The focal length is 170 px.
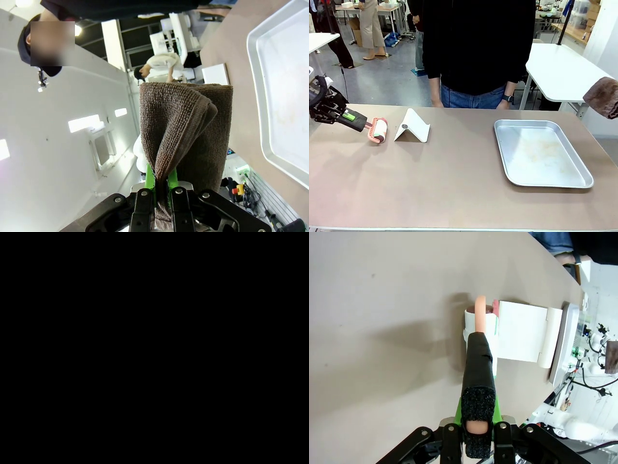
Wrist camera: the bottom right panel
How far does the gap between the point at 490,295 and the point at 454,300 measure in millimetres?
74

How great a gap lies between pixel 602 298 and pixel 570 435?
3146mm

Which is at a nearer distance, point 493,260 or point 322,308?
point 322,308

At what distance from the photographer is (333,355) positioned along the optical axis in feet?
0.424

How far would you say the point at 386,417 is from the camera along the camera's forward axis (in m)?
0.193

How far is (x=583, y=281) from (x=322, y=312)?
392.4 cm

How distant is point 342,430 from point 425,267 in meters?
0.206

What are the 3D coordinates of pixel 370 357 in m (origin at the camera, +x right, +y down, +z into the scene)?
(-0.098, 0.000, 0.160)

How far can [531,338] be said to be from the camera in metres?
0.294

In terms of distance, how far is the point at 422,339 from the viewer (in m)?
0.201

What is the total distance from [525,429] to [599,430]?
1.008m

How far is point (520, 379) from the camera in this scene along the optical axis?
0.454 metres

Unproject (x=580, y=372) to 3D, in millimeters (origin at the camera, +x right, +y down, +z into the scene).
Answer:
(1617, 218, 2124)

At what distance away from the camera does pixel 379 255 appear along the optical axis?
0.432 ft

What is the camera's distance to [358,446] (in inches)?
6.70

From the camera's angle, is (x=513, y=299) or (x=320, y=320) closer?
(x=320, y=320)

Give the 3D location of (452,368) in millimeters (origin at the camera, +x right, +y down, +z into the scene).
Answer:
(-20, 16, 254)

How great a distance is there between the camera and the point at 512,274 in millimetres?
290

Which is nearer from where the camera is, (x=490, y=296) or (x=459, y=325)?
(x=459, y=325)

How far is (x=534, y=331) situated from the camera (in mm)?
289

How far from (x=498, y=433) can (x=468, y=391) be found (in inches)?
1.21

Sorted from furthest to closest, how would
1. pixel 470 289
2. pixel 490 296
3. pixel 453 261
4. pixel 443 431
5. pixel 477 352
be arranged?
pixel 490 296 → pixel 470 289 → pixel 453 261 → pixel 477 352 → pixel 443 431

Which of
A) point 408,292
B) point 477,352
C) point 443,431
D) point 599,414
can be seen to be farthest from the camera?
point 599,414
